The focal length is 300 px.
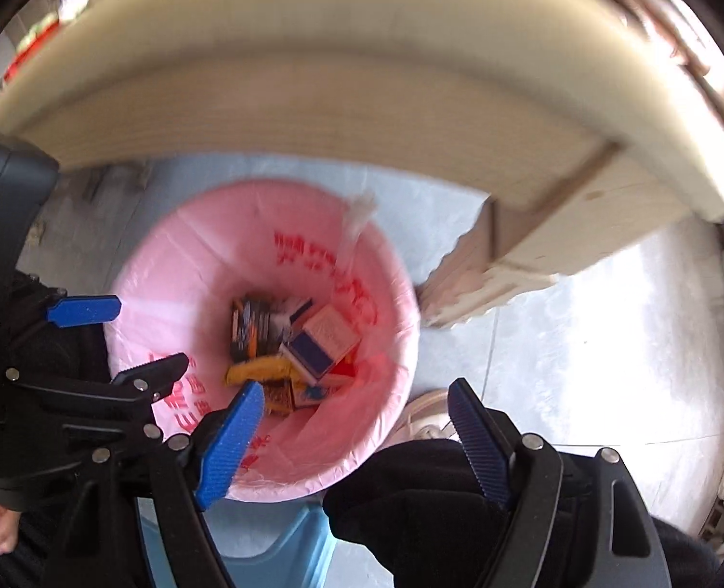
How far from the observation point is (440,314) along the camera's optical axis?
41.2 centimetres

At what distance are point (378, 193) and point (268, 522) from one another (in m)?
0.631

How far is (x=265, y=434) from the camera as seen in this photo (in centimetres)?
23.5

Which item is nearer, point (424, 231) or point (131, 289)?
point (131, 289)

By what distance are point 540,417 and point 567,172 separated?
493 millimetres

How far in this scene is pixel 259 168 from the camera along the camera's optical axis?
54.8 centimetres

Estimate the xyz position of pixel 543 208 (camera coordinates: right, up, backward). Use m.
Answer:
(0.113, 0.054, -0.154)

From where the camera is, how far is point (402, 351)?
195 millimetres

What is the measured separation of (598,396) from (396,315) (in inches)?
22.96

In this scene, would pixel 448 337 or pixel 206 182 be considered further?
pixel 206 182

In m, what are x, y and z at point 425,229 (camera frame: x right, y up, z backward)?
(0.115, 0.117, -0.524)

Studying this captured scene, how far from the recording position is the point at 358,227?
23.7cm

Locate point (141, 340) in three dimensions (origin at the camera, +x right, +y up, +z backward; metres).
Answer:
(-0.201, -0.041, -0.213)

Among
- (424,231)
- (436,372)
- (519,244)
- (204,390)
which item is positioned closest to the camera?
(519,244)

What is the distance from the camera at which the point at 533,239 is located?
18.6 centimetres

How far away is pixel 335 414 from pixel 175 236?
22.3cm

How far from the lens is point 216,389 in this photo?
0.291 metres

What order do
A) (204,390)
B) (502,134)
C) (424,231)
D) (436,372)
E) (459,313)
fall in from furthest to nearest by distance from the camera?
(424,231)
(436,372)
(459,313)
(204,390)
(502,134)

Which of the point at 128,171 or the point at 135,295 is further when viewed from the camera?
the point at 128,171

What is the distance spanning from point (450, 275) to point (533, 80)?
0.248m

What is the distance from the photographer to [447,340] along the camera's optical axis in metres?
0.473

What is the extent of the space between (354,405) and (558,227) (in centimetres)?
19.6

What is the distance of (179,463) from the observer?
5.8 centimetres
